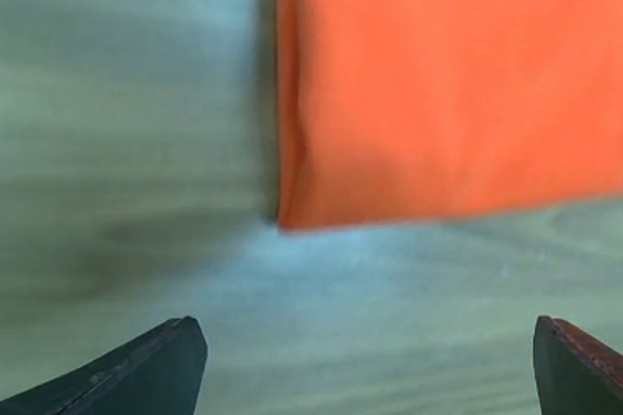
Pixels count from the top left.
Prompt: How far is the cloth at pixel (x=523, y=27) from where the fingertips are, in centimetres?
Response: around 9.5 cm

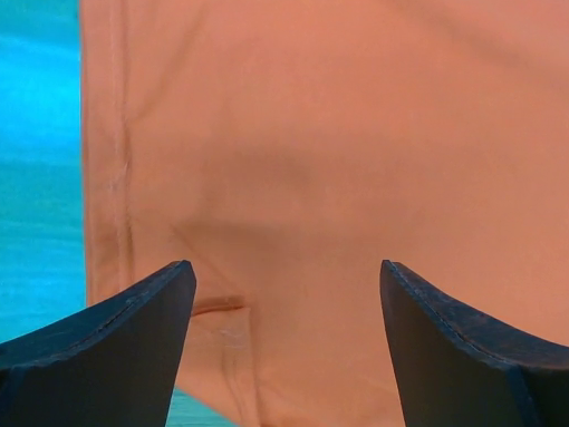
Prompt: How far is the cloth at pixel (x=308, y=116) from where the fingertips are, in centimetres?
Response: around 9.2 cm

